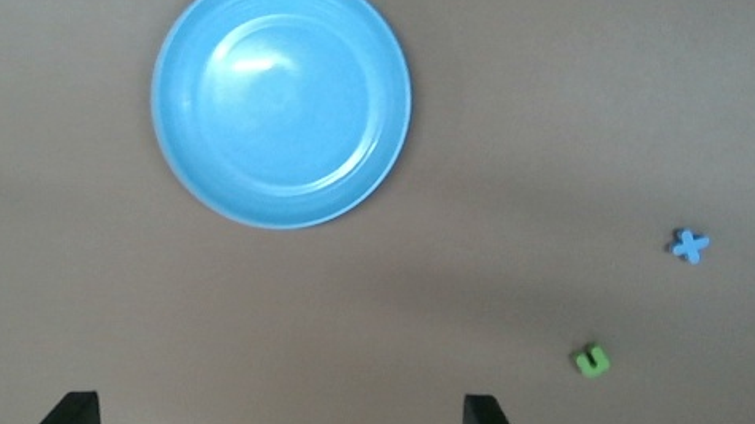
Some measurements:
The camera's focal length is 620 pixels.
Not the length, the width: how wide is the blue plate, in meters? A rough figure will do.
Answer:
Approximately 0.20 m.
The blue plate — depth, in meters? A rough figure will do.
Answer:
It's about 0.49 m away.
